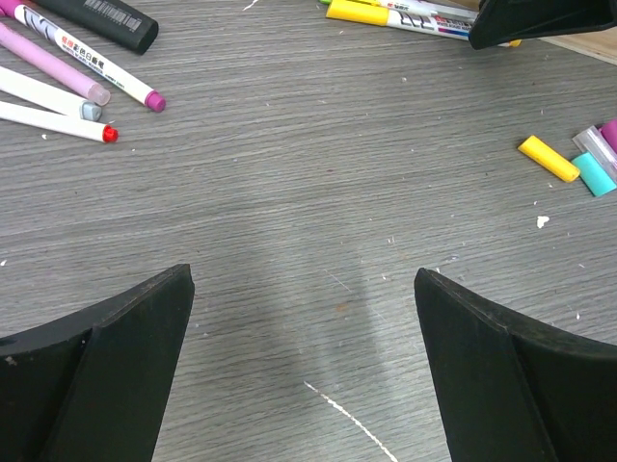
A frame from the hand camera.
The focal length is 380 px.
The picture puts the teal cap located at (596, 178) at a depth of 0.249m.
The picture puts the pen located at (56, 100) at a depth of 0.209m.
The picture puts the black marker at a depth of 0.221m.
The lateral shift required before the jaws line up with the black marker is 0.114m to the left.
To grasp the teal cap located at (596, 178), the jaws have to slide right.
